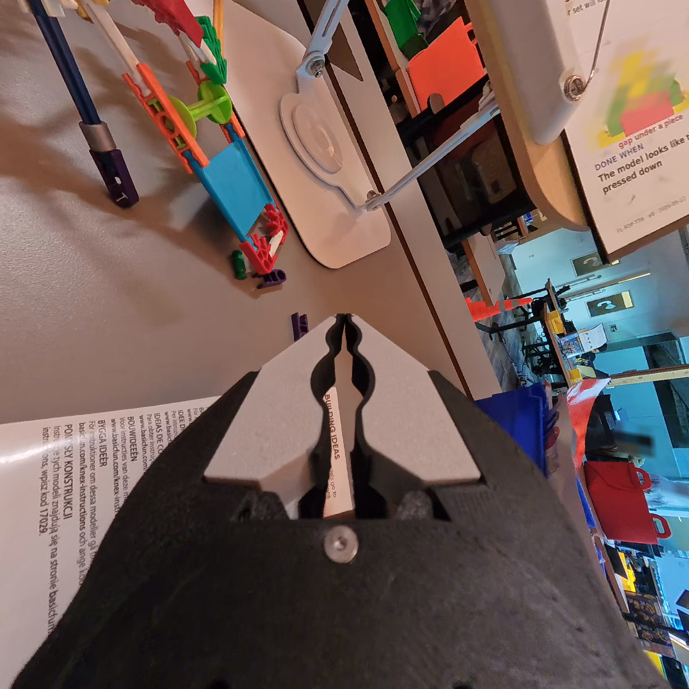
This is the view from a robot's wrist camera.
Input: Which is farther away in this picture, the printed leaflet near x=67, y=484 or point x=194, y=444? Return JSON.
Output: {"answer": "printed leaflet near x=67, y=484"}
Input: Depth reading at point x=379, y=392? Measure in m. Return JSON.
Output: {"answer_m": 0.087}
Input: what is distance of point x=584, y=423 to the camera
Measure in m. Return JSON.
Output: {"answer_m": 0.322}
Input: Could you figure out which of point x=63, y=436 and point x=510, y=442 is farther away? Return JSON.
Output: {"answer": "point x=63, y=436"}
Input: Point x=280, y=405 is how far from the camera? Measure in m. Return JSON.
Output: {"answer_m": 0.082}
Input: what is distance of point x=192, y=426 to the camera
Measure in m. Return JSON.
Output: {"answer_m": 0.075}
